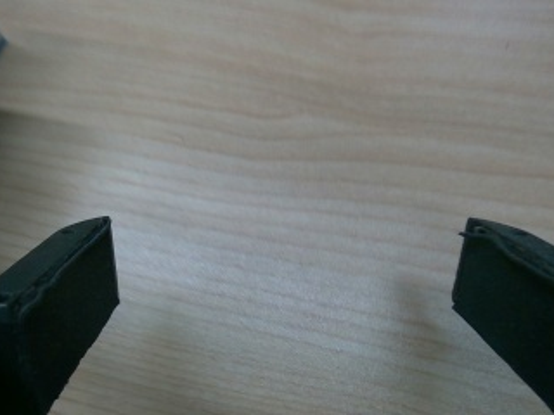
Input: Between pixel 303,338 and pixel 502,248, which is at greater depth? Reply in plain English.
Output: Between pixel 502,248 and pixel 303,338, the one that lies farther from the camera is pixel 303,338.
Input: Between pixel 309,113 and pixel 490,268, which is at greater depth? Reply in plain English.
Output: Between pixel 490,268 and pixel 309,113, the one that lies farther from the camera is pixel 309,113.
Input: Between pixel 492,192 and pixel 279,70, which is at greater depth? Reply in plain English.
Output: Between pixel 279,70 and pixel 492,192, the one that lies farther from the camera is pixel 279,70.
Input: please estimate depth for pixel 109,334
Reply in plain English.
Output: From where the picture was taken, pixel 109,334 is about 110 millimeters away.
Input: Can you estimate how far pixel 492,192 is from pixel 490,268? Reply in plain English.
Output: The distance of pixel 490,268 from pixel 492,192 is about 60 millimeters.
